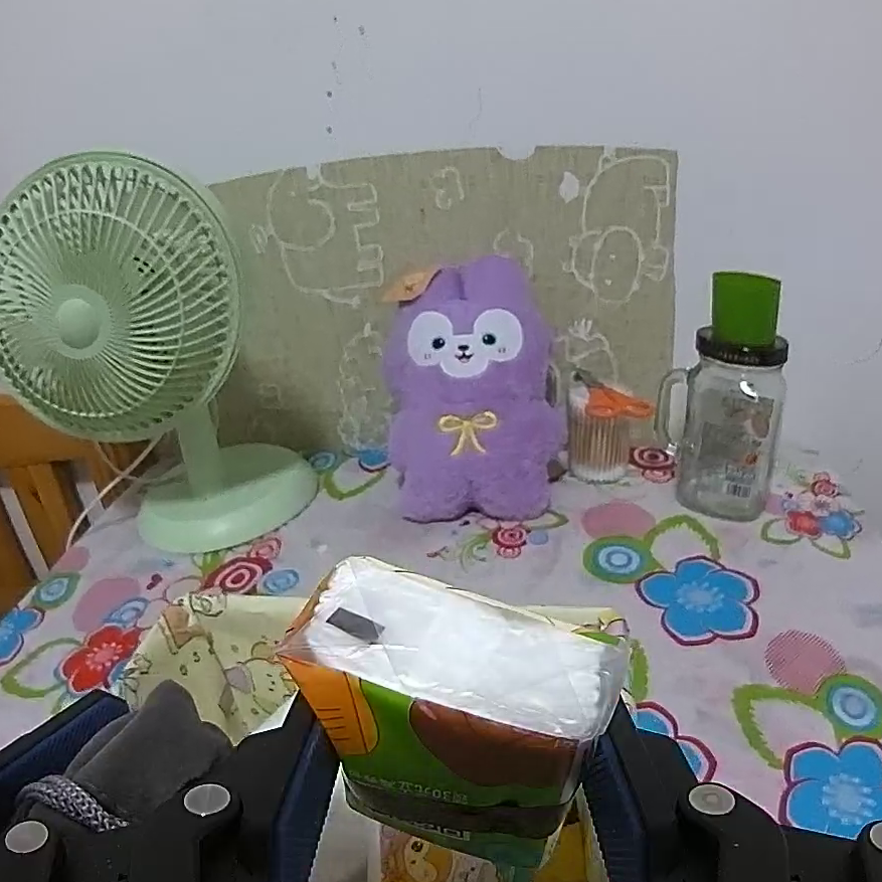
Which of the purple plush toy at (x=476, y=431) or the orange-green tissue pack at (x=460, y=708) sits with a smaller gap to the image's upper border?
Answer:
the purple plush toy
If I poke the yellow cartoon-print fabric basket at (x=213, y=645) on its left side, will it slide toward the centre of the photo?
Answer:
yes
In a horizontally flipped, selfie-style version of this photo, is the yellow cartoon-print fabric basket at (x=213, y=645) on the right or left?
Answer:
right
